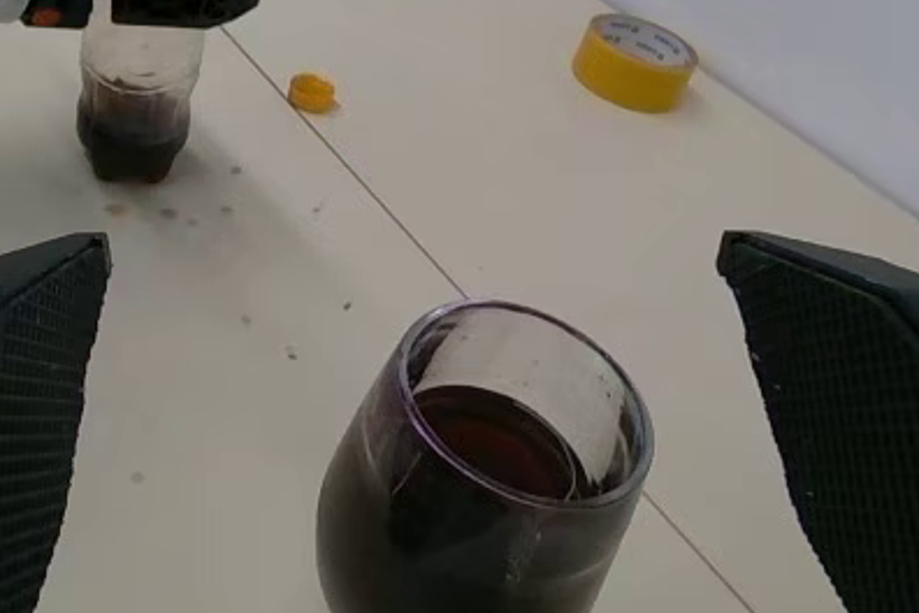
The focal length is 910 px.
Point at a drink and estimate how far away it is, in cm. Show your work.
Pixel: (460, 581)
Opposite edges: (327, 476), (589, 607)
Size in the image = √((589 − 327)² + (607 − 476)²) = 293 px
Real size ≈ 7.2 cm
Depth = focal length × real size / size in the image = 910 × 7.2 / 293 = 22.4 cm
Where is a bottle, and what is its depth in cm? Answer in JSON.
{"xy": [140, 70], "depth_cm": 46.0}
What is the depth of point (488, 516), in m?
0.199
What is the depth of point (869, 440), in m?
0.076
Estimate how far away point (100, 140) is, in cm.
48.7
